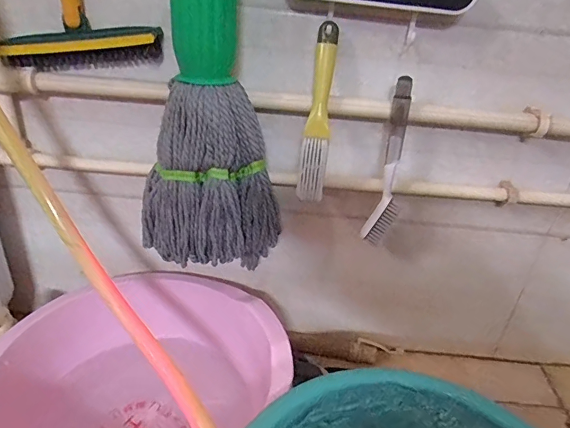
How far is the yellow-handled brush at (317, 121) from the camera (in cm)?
55.7
